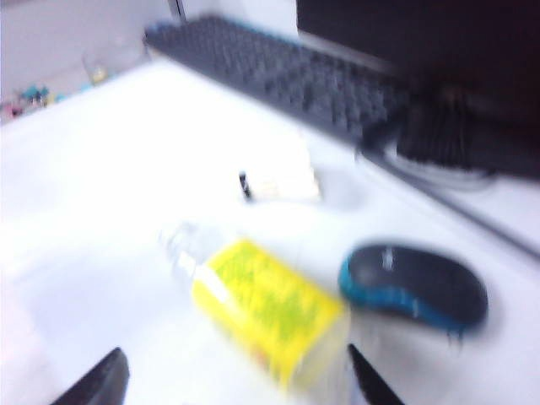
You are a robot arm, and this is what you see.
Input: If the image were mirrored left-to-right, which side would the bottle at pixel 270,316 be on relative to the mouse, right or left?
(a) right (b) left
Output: (a)
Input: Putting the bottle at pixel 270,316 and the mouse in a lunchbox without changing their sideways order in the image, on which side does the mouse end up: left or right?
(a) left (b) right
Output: (b)
